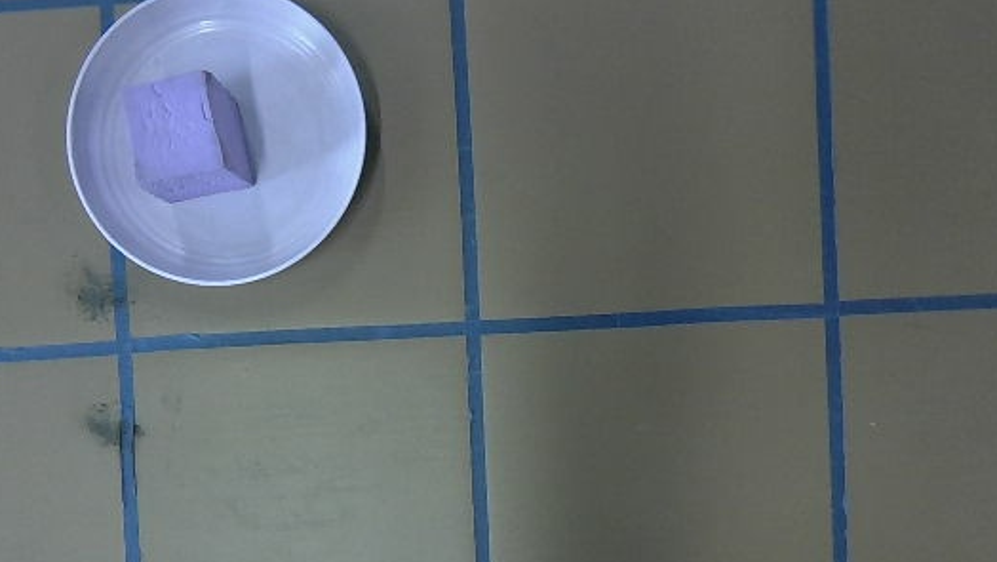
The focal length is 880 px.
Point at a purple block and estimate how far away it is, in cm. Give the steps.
Location: (185, 138)
Endpoints: (175, 77), (199, 196)
Size in pixels = √((199 − 175)² + (196 − 77)²) = 121 px
Physical size ≈ 7.4 cm
Depth = focal length × physical size / size in pixels = 880 × 7.4 / 121 = 53.8 cm
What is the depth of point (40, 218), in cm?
60.9
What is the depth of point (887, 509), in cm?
58.8
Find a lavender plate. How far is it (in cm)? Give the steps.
Location: (299, 160)
Endpoints: (67, 134), (366, 134)
Size in pixels = 366 − 67 = 299 px
Physical size ≈ 19.9 cm
Depth = focal length × physical size / size in pixels = 880 × 19.9 / 299 = 58.6 cm
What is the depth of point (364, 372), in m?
0.601
